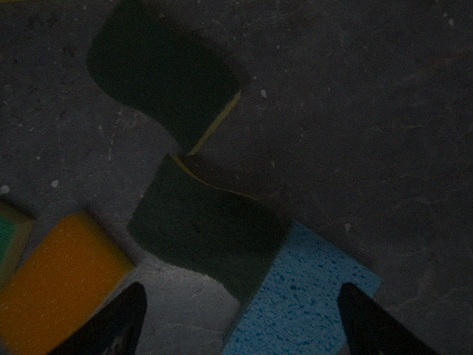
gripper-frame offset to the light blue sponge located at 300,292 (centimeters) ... 5 right / 6 down / 4 forward
